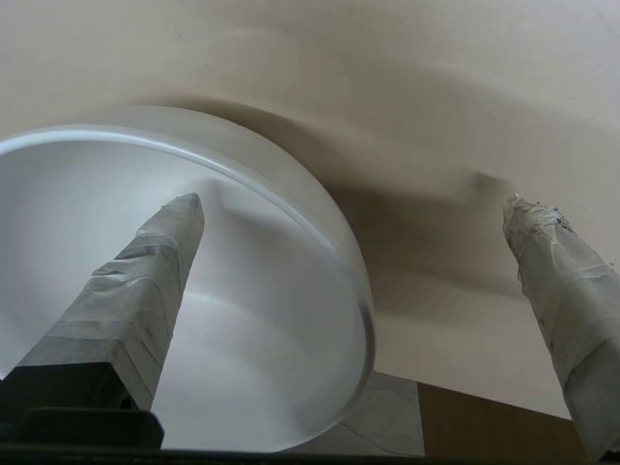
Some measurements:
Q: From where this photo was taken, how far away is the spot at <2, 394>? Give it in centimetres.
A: 6.9 cm.
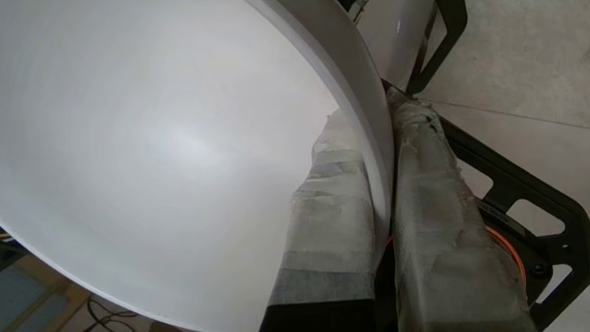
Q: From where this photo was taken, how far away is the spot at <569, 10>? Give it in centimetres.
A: 78.0 cm.
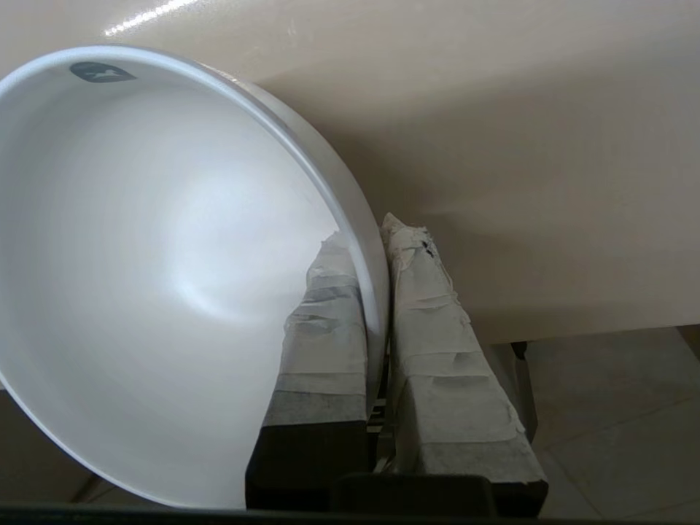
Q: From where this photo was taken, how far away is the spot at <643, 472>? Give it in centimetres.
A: 125.4 cm.
